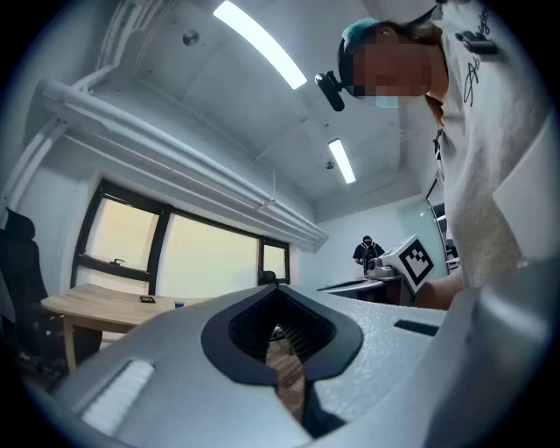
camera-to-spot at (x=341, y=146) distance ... 1.83m
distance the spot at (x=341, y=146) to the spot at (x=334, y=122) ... 0.61m
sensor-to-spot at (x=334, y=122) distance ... 1.96m
